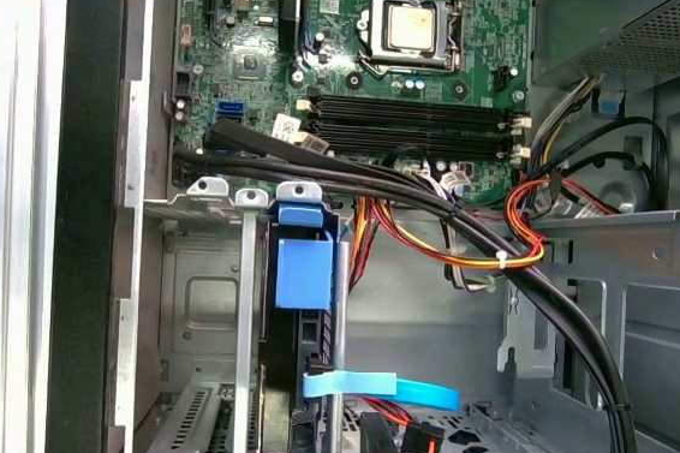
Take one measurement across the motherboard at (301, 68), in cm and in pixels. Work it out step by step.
Actual size ≈ 24.6 cm
Edge pixels: (176, 64), (526, 77)
Size in pixels = √((526 − 176)² + (77 − 64)²) = 350 px
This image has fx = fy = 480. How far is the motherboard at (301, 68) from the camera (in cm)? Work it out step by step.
Depth = focal length × actual size / size in pixels = 480 × 24.6 / 350 = 33.7 cm
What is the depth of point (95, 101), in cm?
15.7
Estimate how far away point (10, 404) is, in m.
0.32
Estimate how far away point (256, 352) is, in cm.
18.6
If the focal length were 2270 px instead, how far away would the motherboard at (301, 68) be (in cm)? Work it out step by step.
Depth = focal length × actual size / size in pixels = 2270 × 24.6 / 350 = 159.5 cm
